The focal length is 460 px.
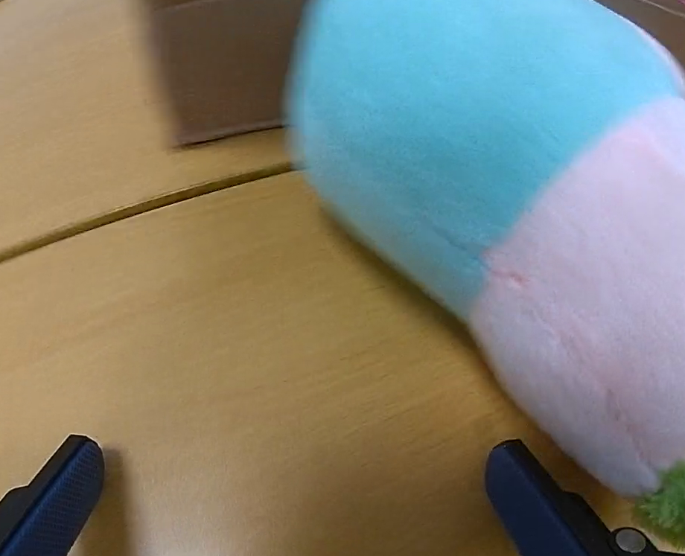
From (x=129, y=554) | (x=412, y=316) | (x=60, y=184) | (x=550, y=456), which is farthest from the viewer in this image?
(x=60, y=184)

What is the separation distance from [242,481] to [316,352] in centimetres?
4.3

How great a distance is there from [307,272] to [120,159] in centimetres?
10.0

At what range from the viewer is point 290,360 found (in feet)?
0.424

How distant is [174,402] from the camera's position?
0.386 feet

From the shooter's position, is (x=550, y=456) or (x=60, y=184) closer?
(x=550, y=456)

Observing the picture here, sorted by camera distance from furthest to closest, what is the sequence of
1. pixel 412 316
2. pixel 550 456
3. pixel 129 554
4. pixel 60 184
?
pixel 60 184 > pixel 412 316 > pixel 550 456 > pixel 129 554

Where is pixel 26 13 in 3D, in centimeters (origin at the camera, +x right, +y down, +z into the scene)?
(-31.2, -28.1, 32.9)

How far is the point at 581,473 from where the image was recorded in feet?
0.374

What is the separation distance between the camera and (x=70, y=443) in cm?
9.2

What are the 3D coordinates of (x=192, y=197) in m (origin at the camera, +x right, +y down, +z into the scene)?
(-0.057, -0.031, 0.168)

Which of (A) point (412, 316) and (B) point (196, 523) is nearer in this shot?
(B) point (196, 523)

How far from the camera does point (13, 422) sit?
10.6cm

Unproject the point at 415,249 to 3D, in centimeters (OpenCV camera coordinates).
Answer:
(1.8, -0.7, 11.0)

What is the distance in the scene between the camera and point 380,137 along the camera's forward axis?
0.100 m

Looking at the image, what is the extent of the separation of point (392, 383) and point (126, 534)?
0.275 feet

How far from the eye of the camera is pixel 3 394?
0.362 ft

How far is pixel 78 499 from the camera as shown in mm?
85

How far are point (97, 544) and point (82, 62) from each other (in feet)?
0.900

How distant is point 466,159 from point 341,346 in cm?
6.8

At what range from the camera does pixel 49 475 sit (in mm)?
78

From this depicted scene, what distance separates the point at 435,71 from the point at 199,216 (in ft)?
0.340
